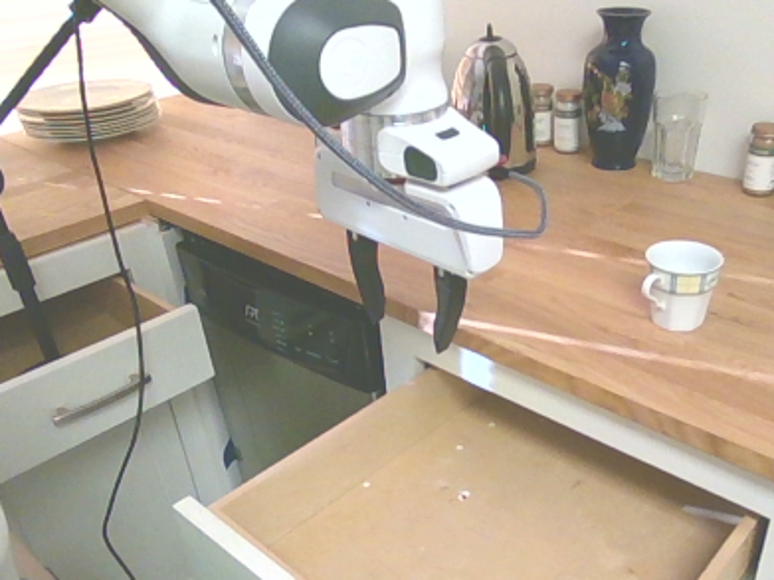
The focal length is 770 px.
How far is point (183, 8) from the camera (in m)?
0.526
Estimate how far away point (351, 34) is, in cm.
49.5
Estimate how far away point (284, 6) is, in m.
0.481
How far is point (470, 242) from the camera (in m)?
0.605
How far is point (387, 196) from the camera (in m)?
0.655
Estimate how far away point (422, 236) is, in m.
0.643
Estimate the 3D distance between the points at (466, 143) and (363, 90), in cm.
10.4
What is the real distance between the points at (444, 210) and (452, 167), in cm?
5.0
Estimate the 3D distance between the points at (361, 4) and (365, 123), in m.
0.104
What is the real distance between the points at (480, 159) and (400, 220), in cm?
9.8
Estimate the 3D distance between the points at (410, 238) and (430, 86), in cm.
12.7
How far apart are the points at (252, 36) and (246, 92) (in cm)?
4.0
